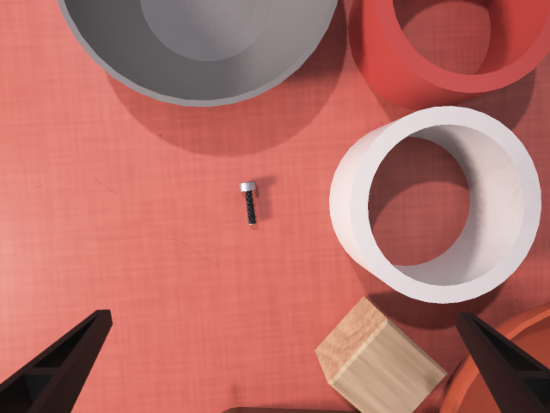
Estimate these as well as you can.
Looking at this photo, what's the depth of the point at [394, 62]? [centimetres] 19.3 cm
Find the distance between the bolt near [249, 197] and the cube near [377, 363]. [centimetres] 10.8 cm
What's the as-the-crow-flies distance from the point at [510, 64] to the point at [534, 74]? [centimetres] 6.8 cm
